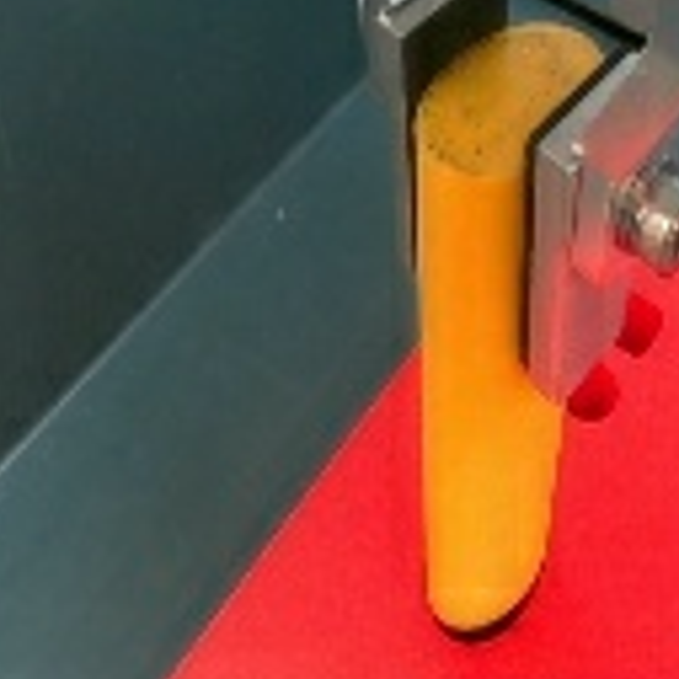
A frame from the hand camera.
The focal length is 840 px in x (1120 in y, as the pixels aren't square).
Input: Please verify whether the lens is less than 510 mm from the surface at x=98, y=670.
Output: yes
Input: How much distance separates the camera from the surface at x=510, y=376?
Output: 140 mm
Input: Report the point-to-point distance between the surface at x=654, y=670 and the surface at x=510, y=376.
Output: 85 mm
